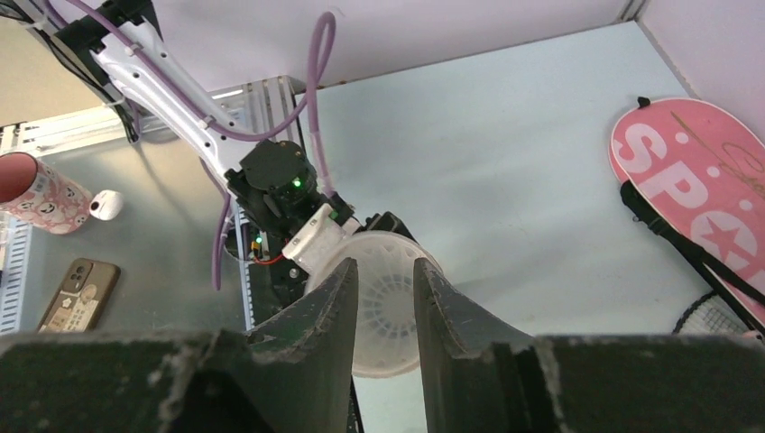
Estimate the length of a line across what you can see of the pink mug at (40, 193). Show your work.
Physical size: about 8.5 cm
Endpoints: (27, 221), (52, 170)
Size in pixels = sqrt((52 - 27)^2 + (221 - 170)^2) = 57 px
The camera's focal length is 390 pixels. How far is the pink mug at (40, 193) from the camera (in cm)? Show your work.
Distance = focal length * physical size / size in pixels = 390 * 8.5 / 57 = 58.2 cm
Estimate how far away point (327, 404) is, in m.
0.08
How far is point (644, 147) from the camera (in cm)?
64.2
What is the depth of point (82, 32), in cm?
37.8
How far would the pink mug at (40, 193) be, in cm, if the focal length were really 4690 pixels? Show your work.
Distance = focal length * physical size / size in pixels = 4690 * 8.5 / 57 = 699.4 cm
